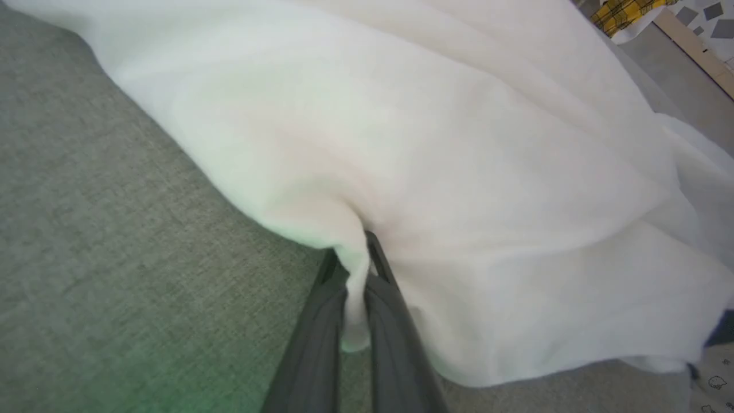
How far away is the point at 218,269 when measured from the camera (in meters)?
0.097

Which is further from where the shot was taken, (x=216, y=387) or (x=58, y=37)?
(x=58, y=37)

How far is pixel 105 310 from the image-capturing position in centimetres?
8.3

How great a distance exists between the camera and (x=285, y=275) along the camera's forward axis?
0.102 m

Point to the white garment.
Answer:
(459, 172)

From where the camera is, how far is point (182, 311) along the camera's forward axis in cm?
8.8

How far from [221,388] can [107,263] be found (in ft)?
0.176

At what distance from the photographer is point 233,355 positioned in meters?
0.087

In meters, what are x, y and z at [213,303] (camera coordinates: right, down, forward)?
(-0.049, 0.034, 0.092)

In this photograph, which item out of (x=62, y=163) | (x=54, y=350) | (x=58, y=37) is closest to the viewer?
(x=54, y=350)

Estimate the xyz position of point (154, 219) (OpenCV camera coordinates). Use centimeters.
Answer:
(-7.3, 0.7, 9.8)

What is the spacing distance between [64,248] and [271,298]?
0.068 m

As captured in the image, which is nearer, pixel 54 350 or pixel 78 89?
pixel 54 350

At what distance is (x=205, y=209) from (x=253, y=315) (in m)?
0.042

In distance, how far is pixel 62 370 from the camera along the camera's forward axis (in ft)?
0.242

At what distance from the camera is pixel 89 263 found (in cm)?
8.7

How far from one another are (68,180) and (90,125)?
25 millimetres

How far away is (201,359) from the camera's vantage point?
0.084 meters
